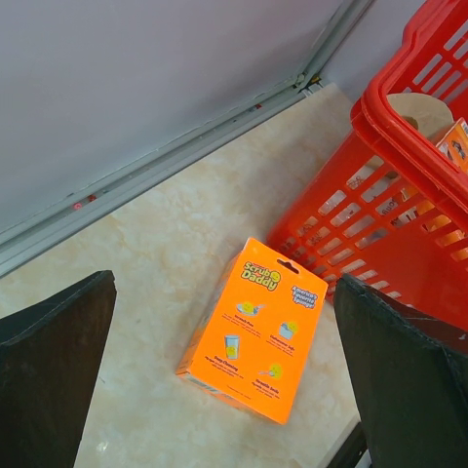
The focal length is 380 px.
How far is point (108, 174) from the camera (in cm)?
46.9
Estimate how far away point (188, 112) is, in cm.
48.7
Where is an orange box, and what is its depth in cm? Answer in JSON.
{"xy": [246, 356], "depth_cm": 34.5}
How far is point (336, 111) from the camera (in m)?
0.597
